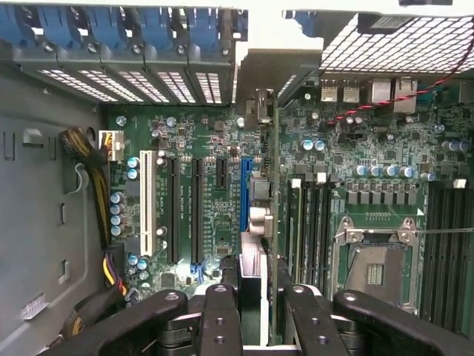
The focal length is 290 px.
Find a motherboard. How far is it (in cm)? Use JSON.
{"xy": [358, 177], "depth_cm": 25.0}
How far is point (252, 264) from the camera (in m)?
0.123
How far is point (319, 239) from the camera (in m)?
0.253
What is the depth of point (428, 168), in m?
0.251
